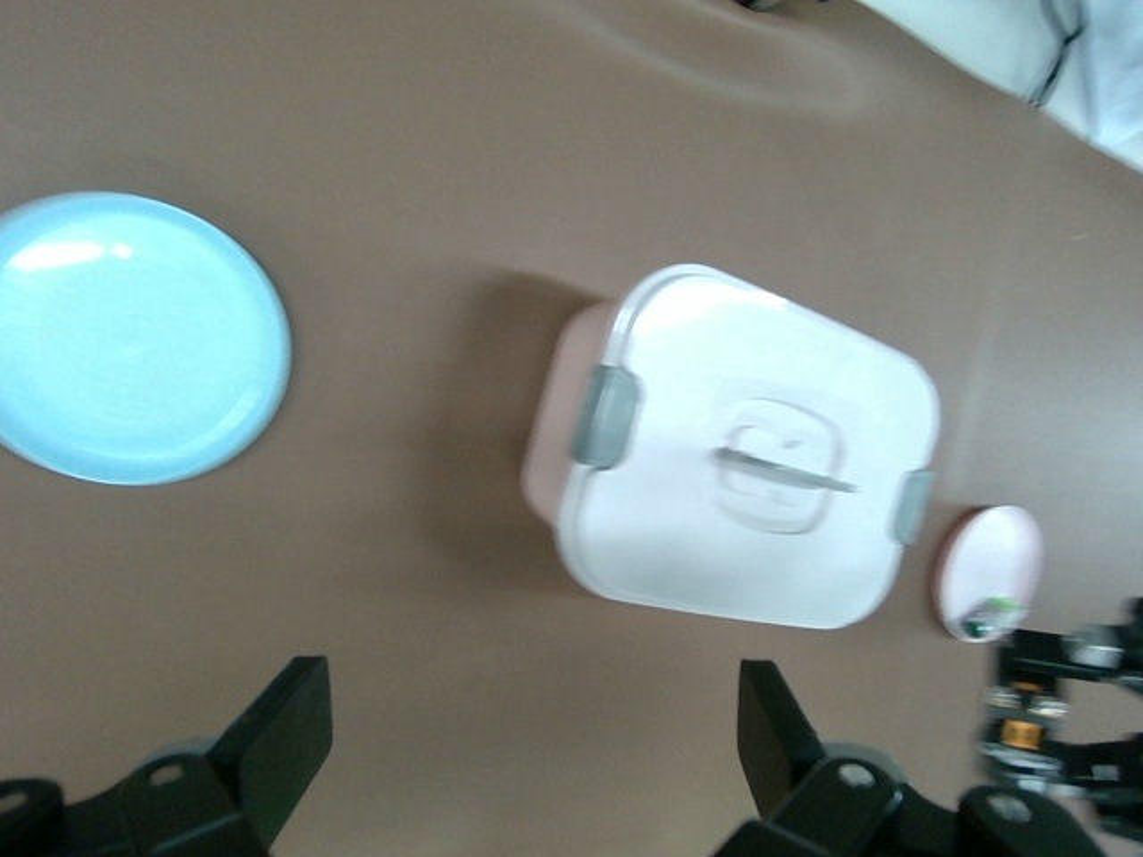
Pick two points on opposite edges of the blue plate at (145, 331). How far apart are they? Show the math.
Real size: about 18.4 cm
Opposite edges: (145, 199), (145, 482)
Size in pixels = 482 - 199 = 283 px
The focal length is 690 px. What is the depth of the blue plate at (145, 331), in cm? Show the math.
Depth = focal length * real size / size in pixels = 690 * 18.4 / 283 = 44.9 cm
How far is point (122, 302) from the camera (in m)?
0.444
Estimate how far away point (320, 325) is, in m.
0.507
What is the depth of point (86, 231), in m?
0.429
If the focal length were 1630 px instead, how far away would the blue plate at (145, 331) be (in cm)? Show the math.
Depth = focal length * real size / size in pixels = 1630 * 18.4 / 283 = 106.0 cm
